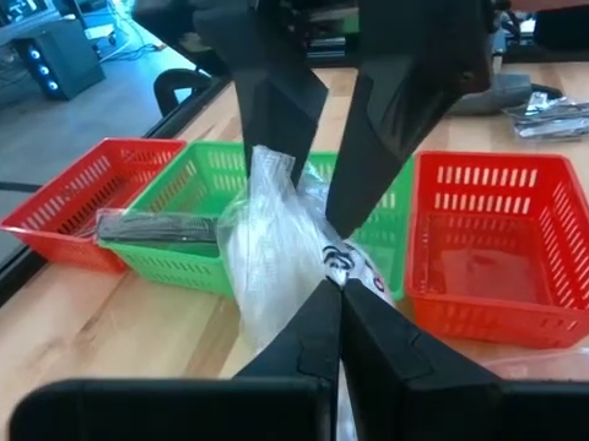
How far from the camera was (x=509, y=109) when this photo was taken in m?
0.44

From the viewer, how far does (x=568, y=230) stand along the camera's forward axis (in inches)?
10.35

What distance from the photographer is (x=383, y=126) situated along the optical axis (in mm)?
119

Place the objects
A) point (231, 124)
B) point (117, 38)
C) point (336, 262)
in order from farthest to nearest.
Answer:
point (117, 38), point (231, 124), point (336, 262)

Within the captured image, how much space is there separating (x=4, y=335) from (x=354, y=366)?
359mm

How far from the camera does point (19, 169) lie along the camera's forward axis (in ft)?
8.37

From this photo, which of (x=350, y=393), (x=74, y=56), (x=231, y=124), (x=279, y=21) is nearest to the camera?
(x=350, y=393)

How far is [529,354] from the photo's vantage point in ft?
0.77

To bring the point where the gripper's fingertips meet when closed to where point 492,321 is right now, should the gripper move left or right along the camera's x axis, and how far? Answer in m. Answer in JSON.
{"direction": "right", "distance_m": 0.102}

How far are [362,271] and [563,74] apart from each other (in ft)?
1.83

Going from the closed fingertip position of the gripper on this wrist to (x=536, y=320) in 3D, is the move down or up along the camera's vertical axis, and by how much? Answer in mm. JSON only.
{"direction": "down", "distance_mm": 35}

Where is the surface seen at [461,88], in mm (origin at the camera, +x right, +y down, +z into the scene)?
(59, -46, 138)

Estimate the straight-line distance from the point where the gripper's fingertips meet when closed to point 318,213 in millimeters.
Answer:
29

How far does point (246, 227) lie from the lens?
12.7 cm

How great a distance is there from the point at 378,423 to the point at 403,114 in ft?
0.30

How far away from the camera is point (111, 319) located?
32.5 centimetres

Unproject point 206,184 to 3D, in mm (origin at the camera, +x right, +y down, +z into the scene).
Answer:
(-92, -38, 425)

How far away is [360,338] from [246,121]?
0.09 metres

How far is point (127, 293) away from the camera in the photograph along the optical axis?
0.34 metres

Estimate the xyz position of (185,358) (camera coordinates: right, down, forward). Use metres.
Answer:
(-0.077, 0.098, 0.285)

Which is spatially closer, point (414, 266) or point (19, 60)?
point (414, 266)

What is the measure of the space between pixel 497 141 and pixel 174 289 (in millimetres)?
360

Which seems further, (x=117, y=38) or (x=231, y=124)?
(x=117, y=38)

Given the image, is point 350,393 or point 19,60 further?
point 19,60

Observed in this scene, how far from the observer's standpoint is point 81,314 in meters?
0.34

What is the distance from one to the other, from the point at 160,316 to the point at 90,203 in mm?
187

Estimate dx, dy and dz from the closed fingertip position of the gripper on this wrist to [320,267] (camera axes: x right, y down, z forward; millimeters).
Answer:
(-6, -7, 5)
